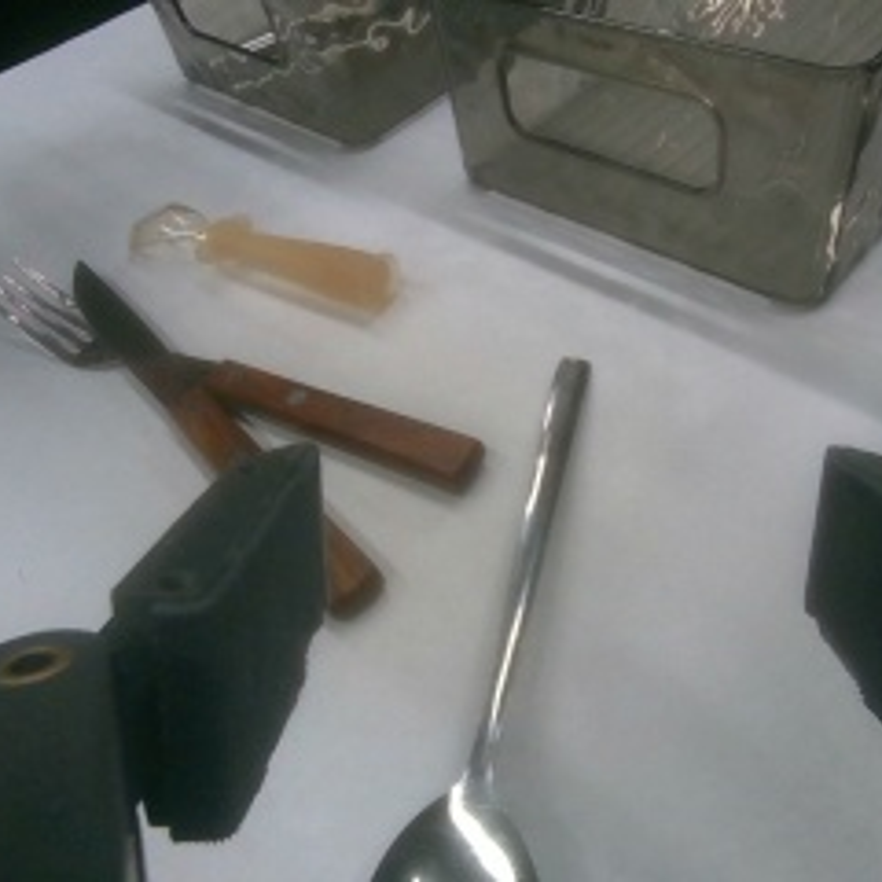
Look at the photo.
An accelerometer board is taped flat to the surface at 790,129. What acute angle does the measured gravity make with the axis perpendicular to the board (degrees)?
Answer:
87
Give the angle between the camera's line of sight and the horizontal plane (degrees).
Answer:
49
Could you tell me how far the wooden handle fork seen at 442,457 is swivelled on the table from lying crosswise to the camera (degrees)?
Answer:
32
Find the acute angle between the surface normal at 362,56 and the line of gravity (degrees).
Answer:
89
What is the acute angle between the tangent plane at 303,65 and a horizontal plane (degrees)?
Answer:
88
